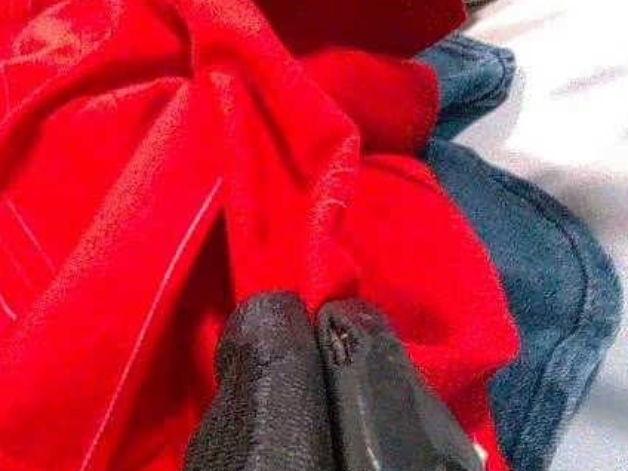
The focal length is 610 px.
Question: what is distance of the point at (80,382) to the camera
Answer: 4.2 inches

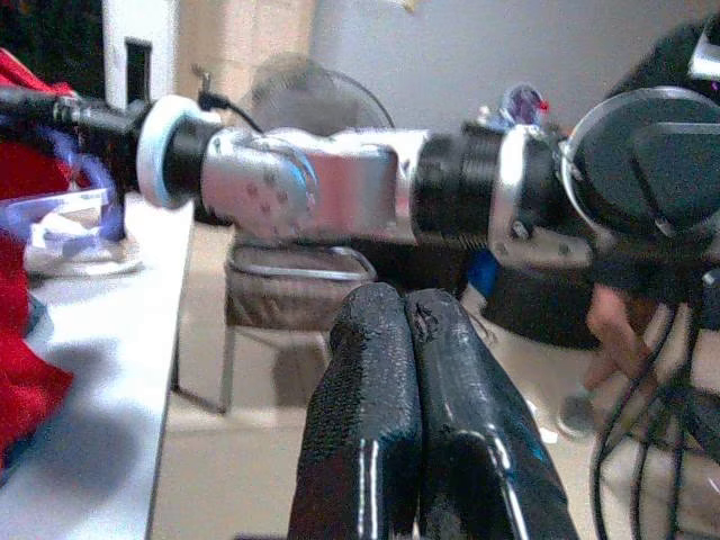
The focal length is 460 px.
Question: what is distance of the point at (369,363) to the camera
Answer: 2.6 inches

